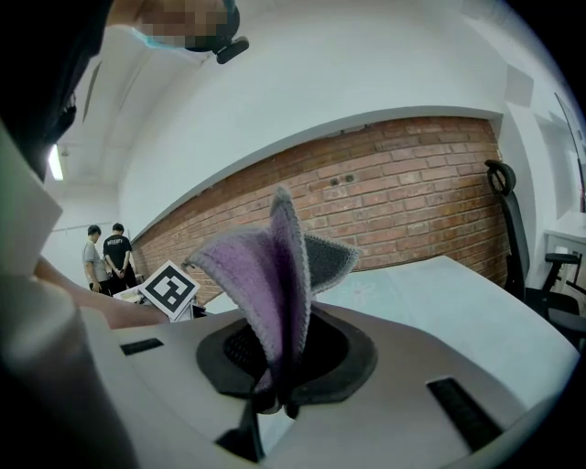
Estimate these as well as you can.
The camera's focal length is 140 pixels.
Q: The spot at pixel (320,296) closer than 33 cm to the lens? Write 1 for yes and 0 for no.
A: 0
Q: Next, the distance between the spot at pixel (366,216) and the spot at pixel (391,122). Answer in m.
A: Around 0.491 m
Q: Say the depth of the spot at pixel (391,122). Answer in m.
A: Around 0.474 m
